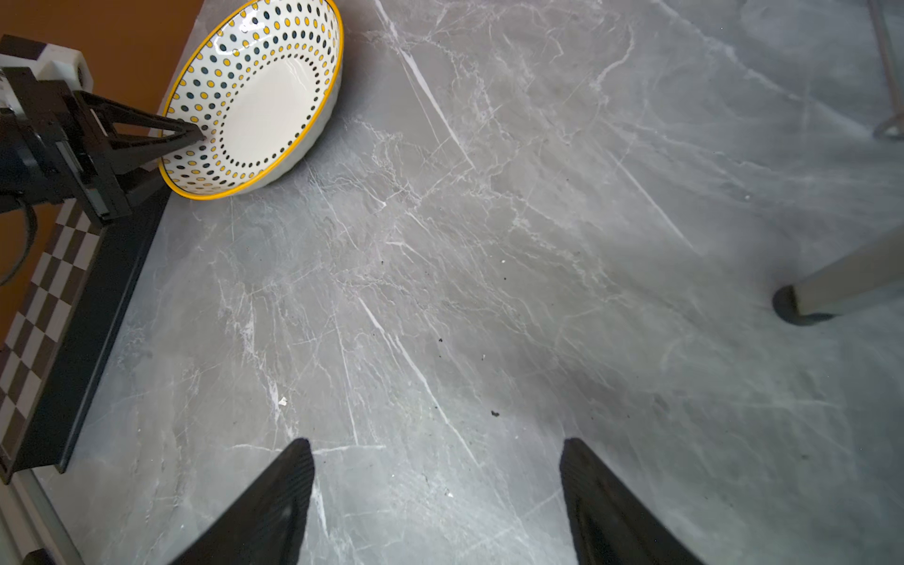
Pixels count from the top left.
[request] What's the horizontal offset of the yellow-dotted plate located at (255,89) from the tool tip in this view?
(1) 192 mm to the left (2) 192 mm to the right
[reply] 1
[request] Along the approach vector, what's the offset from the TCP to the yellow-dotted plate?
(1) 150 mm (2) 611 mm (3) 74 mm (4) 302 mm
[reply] 4
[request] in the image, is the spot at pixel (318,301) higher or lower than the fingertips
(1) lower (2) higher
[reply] 2
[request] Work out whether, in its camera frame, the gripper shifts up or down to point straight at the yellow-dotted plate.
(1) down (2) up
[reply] 2
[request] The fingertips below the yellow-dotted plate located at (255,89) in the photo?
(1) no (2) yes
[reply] 2
